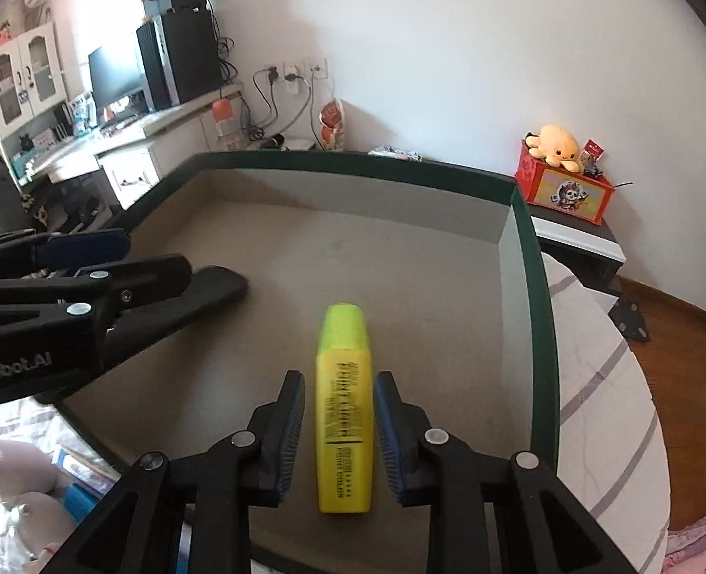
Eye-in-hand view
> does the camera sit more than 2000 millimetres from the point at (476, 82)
No
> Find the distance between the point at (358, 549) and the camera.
94 millimetres
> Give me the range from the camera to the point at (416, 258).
214 millimetres
